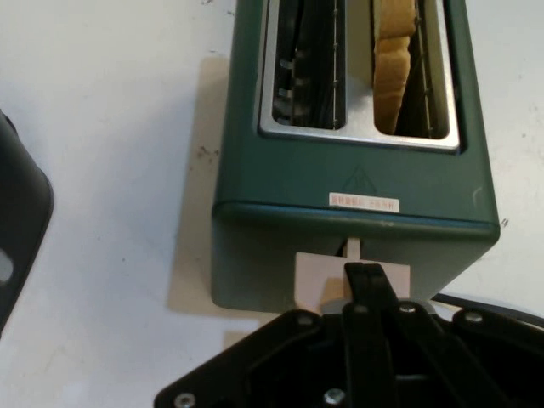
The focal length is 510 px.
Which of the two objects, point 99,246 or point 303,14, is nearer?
point 303,14

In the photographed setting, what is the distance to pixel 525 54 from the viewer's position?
48.7 centimetres

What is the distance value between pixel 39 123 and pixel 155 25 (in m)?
0.137

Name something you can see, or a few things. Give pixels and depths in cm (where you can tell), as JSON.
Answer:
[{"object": "black coffee machine", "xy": [21, 221], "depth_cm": 33.5}, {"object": "dark green two-slot toaster", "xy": [357, 178], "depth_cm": 22.6}, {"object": "beige lever", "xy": [320, 280]}]

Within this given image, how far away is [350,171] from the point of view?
0.227m

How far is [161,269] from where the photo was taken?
1.201 feet

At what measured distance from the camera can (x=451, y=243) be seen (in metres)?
0.225

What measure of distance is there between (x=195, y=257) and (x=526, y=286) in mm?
245

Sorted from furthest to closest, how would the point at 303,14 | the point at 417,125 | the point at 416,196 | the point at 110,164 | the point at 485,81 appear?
the point at 485,81, the point at 110,164, the point at 303,14, the point at 417,125, the point at 416,196

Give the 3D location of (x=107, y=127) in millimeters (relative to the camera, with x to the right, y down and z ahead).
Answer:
(-133, -62, 415)

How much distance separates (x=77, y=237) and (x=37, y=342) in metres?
0.076

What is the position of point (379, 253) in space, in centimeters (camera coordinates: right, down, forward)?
(4.9, 2.3, 23.8)

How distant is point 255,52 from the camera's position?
257 millimetres

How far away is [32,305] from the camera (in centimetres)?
34.8

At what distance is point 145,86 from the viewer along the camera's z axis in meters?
0.436

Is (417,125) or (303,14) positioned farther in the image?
(303,14)

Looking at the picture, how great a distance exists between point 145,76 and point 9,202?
171 millimetres

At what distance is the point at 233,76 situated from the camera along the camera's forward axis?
25.4 cm
